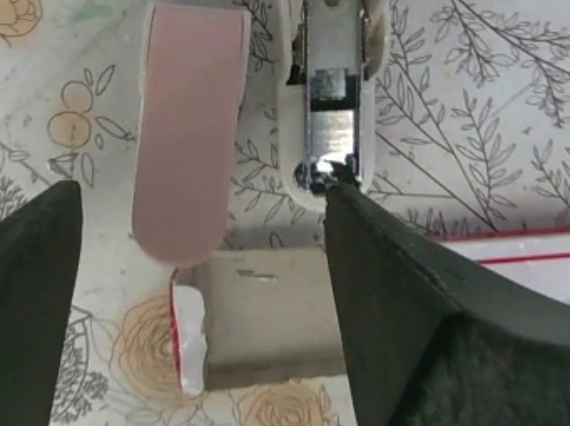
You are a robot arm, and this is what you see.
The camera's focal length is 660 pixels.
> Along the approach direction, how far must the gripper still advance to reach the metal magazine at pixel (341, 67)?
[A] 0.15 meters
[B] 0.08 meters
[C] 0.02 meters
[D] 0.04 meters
D
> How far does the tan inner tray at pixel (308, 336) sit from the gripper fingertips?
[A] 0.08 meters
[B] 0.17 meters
A
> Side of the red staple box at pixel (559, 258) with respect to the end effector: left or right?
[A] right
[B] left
A
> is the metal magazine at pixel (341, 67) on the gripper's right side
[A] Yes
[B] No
A
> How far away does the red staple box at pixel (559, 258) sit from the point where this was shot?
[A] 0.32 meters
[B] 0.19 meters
B
